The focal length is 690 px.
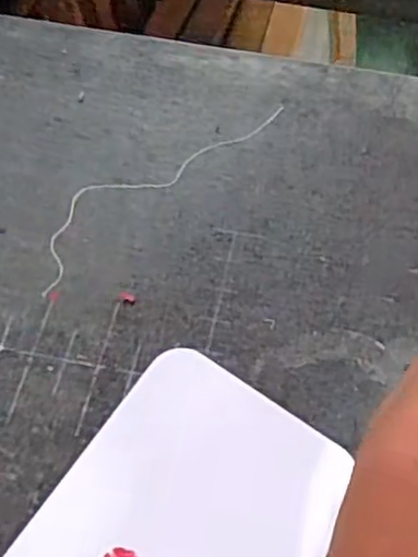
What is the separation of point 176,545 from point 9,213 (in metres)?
0.116

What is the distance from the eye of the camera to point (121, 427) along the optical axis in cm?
19.4

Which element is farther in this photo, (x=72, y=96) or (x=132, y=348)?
(x=72, y=96)

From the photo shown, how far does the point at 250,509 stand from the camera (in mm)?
183

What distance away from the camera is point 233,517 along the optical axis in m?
0.183

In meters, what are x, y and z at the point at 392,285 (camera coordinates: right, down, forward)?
(0.058, 0.002, 0.212)

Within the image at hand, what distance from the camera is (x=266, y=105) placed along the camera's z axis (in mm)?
241

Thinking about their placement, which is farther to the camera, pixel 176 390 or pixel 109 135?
pixel 109 135

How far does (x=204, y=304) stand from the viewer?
21.4 centimetres

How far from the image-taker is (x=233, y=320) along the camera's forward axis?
212 mm

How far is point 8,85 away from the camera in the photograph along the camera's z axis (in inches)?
9.97

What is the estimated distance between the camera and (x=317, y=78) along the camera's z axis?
0.245 m

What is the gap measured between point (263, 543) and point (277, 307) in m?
0.066

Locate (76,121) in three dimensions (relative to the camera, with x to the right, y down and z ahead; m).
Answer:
(-0.047, -0.056, 0.246)

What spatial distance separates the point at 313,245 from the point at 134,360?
0.216ft

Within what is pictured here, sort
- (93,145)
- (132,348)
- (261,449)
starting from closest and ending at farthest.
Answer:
(261,449) < (132,348) < (93,145)

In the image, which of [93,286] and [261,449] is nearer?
[261,449]

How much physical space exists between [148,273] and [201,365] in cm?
3.7

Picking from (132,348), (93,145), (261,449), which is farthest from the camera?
(93,145)

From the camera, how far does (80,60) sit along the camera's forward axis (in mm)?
255

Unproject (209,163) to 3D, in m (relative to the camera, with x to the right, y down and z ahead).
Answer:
(0.000, -0.040, 0.234)

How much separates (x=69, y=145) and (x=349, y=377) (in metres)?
0.123
